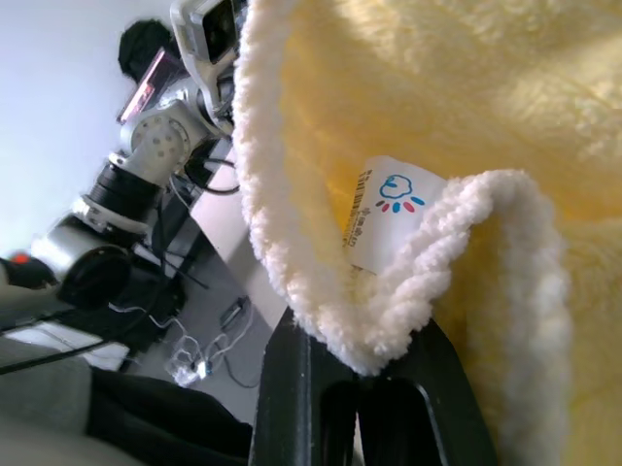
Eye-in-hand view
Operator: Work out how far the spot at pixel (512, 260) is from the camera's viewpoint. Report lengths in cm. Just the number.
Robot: 6.6
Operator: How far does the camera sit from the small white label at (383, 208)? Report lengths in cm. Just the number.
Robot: 8.5
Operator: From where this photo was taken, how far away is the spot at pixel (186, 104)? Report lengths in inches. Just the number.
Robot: 14.3
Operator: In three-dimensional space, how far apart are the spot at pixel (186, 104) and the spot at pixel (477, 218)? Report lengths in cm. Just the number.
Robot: 35.3
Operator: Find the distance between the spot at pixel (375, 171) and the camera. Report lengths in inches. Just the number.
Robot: 3.8
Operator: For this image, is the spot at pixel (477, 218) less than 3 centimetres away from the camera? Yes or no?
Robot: No
